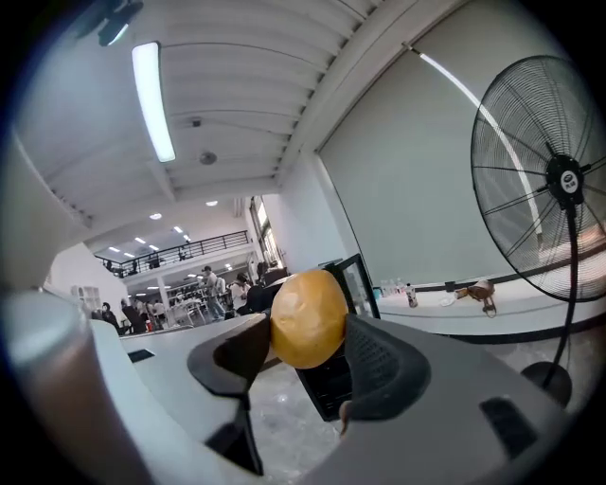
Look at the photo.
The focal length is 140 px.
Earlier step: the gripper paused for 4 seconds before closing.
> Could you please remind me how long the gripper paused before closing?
The gripper paused for 4 seconds before closing.
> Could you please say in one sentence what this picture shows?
A gripper with dark fingertips is holding a rounded yellow-orange object in a large indoor space.
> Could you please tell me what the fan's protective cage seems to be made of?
Thin metal wire
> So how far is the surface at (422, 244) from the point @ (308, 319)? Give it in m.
Roughly 1.57m.
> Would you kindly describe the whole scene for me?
This is a wide fisheye view of a bright, white-walled hall, with a gripper holding a rounded yellow-orange object in the foreground. A large black fan stands on the right in front of a big grey panel, and some bottles sit on a ledge below it. In the background on the left, several people are gathered beneath an upper level with a railing.
